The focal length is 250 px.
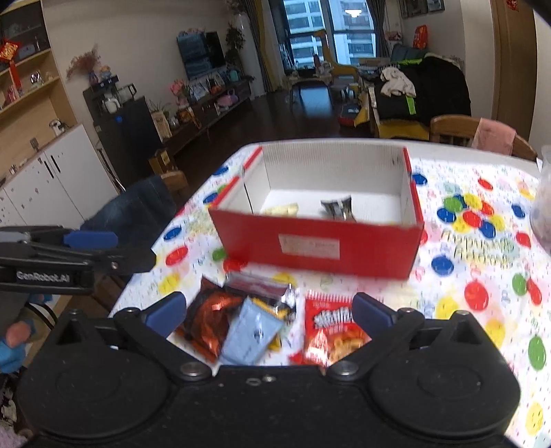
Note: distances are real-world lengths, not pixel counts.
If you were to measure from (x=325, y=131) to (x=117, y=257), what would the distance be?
2700 mm

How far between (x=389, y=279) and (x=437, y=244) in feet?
0.378

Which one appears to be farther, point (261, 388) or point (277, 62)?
point (277, 62)

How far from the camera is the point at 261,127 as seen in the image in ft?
9.765

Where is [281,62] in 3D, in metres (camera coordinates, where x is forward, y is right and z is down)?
(4.099, 0.224, -3.256)

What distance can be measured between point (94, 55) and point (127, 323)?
2758mm

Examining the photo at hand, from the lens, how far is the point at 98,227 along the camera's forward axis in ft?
1.784

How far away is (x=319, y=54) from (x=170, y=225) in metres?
4.788

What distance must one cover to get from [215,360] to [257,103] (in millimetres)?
4380

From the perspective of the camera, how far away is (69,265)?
0.116 meters

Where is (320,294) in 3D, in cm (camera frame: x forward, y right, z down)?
(33.6, 6.8, 8.0)

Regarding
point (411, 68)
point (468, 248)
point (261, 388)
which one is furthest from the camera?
point (411, 68)

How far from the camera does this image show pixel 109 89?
181.3 centimetres

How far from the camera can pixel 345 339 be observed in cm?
25.3

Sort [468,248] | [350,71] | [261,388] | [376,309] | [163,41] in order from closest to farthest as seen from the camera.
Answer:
1. [261,388]
2. [376,309]
3. [468,248]
4. [163,41]
5. [350,71]

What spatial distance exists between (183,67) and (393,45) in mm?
3494

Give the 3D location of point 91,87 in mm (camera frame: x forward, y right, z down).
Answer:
(1627, -1633, -1338)

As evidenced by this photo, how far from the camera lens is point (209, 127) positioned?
3.346 meters

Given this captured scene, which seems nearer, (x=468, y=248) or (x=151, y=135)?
(x=468, y=248)

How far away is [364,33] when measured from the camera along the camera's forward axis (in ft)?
11.133

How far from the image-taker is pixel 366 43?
3515 mm

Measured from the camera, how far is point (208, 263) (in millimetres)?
428

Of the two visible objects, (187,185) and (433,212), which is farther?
(187,185)
